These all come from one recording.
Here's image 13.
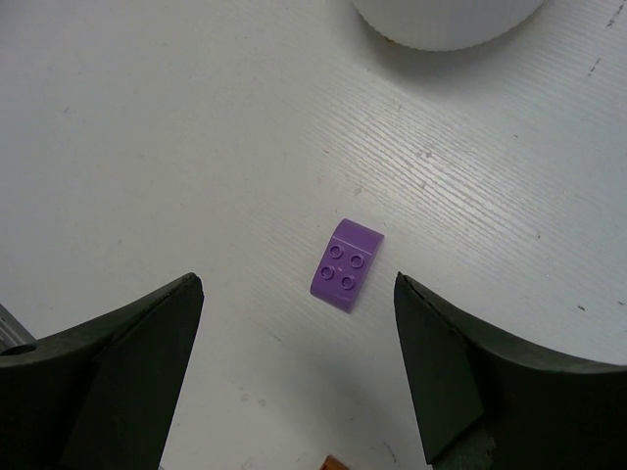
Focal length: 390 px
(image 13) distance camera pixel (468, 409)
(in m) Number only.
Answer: 0.078
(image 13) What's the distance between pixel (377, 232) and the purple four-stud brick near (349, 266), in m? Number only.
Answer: 0.036
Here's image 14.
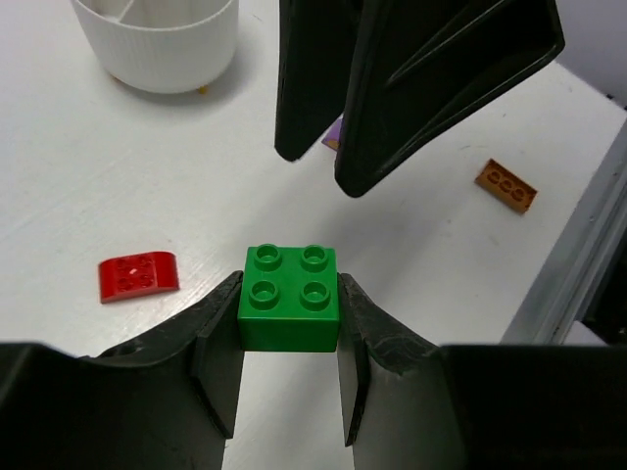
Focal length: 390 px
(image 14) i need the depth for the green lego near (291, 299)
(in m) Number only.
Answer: 0.120
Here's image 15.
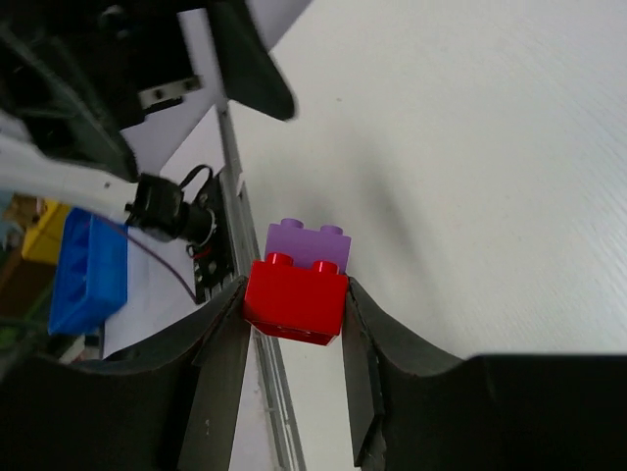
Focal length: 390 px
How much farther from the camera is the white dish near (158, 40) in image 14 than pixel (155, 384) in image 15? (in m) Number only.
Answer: 0.262
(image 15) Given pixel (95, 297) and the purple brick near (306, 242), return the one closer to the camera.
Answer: purple brick near (306, 242)
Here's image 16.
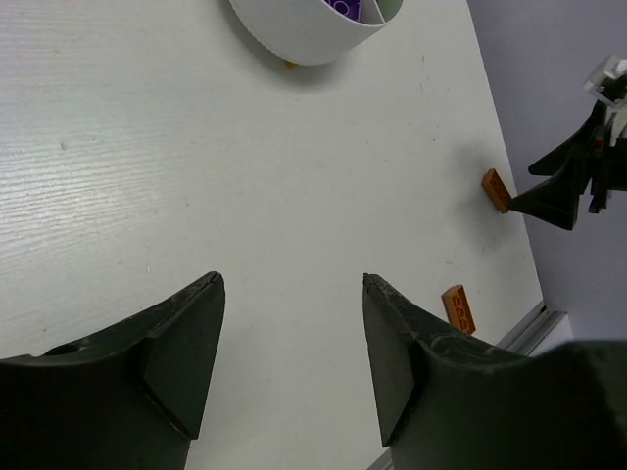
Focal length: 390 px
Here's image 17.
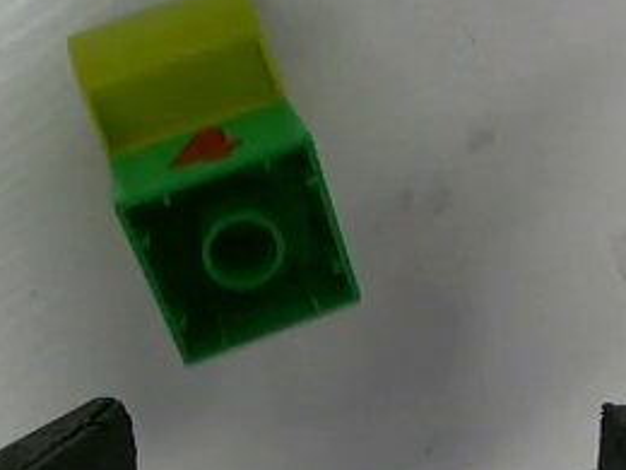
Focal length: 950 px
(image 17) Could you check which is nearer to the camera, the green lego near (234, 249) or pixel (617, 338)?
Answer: green lego near (234, 249)
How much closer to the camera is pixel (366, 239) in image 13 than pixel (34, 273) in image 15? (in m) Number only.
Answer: 3.586
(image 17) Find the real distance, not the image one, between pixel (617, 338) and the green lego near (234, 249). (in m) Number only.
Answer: 0.119
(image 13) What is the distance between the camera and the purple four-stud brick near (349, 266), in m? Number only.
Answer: 0.266
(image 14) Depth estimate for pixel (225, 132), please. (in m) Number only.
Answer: 0.396
